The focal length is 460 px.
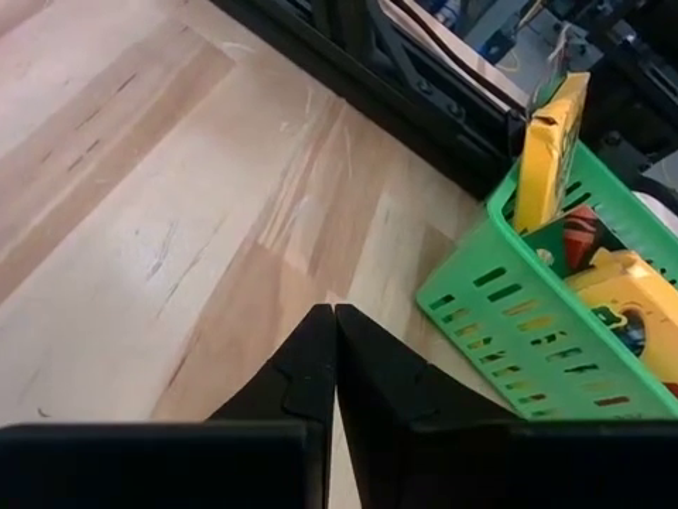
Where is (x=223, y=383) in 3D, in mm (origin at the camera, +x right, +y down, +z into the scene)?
(-33, 37, 128)

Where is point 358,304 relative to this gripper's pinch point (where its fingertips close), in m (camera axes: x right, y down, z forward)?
(0.006, 0.001, 0.062)

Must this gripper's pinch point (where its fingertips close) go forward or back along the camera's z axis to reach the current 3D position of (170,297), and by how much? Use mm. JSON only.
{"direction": "forward", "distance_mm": 22}

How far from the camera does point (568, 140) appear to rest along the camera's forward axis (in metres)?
0.176

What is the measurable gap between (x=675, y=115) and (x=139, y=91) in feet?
0.762

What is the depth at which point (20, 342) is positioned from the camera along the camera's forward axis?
10.4 centimetres

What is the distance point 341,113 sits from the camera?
233 mm

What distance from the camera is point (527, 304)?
0.505 ft

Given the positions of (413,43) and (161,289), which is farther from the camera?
(413,43)

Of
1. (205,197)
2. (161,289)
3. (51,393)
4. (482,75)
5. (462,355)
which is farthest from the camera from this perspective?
(482,75)

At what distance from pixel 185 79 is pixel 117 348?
117 millimetres

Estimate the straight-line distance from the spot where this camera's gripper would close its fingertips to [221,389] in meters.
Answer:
0.043

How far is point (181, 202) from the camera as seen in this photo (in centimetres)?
15.1

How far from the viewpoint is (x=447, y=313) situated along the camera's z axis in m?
0.177

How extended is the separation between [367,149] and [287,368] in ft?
0.567

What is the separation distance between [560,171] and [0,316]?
172 millimetres

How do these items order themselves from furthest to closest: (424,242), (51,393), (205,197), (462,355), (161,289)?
(424,242) > (462,355) > (205,197) > (161,289) > (51,393)

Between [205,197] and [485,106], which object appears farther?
[485,106]

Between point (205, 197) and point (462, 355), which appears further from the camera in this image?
point (462, 355)

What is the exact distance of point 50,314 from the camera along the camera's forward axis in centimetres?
11.1

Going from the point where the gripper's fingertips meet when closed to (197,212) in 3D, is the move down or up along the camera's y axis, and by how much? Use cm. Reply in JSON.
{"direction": "up", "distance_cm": 3.2}

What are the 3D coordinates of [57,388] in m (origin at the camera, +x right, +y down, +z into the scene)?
(-0.067, 0.032, 0.104)

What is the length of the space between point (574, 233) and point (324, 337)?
9.5 cm

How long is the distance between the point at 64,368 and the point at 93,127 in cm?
8.2

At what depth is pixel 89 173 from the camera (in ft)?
0.450

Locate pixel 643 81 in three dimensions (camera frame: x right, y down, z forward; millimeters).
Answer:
(137, -78, 217)

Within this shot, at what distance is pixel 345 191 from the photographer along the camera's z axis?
0.202m
